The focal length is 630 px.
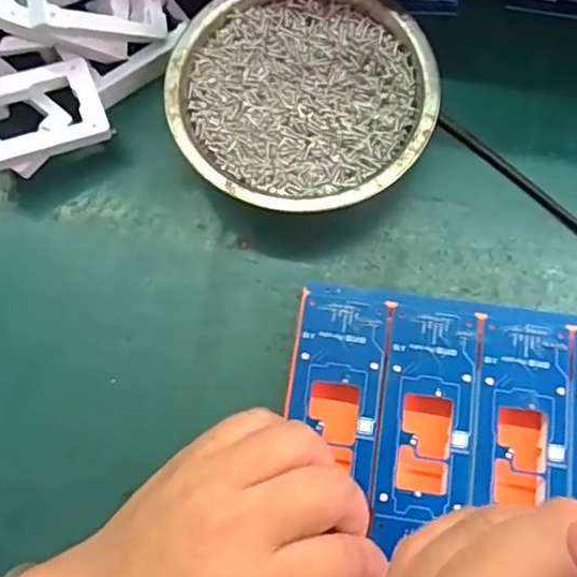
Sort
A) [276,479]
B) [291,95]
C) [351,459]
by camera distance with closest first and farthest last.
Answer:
1. [276,479]
2. [351,459]
3. [291,95]

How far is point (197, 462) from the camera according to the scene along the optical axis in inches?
9.42

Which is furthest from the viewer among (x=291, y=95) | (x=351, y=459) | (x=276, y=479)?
(x=291, y=95)

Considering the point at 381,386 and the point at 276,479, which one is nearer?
the point at 276,479

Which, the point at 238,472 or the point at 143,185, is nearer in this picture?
the point at 238,472

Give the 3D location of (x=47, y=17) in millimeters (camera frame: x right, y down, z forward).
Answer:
(-107, -121, 278)

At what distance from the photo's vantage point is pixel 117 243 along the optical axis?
32.4cm

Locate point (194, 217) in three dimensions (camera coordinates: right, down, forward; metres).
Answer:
(-0.048, -0.037, 0.323)

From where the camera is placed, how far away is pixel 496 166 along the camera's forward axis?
1.043 feet

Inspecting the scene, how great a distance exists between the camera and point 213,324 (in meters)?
0.31

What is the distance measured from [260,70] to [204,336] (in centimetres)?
13.5

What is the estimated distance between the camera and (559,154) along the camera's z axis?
1.045ft

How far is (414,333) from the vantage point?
0.928 feet

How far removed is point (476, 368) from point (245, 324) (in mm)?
111

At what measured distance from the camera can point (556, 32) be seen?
1.110ft

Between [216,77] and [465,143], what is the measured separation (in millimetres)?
132

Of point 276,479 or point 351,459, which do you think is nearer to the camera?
point 276,479

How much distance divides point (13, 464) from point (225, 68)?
0.21 m

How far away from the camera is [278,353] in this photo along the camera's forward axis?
11.94 inches

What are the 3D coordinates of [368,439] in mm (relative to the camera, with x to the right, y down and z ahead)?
(35, 65, 274)

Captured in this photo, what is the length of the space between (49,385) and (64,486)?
4.8 centimetres

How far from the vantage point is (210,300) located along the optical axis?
0.31 m

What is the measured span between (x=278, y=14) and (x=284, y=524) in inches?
9.49
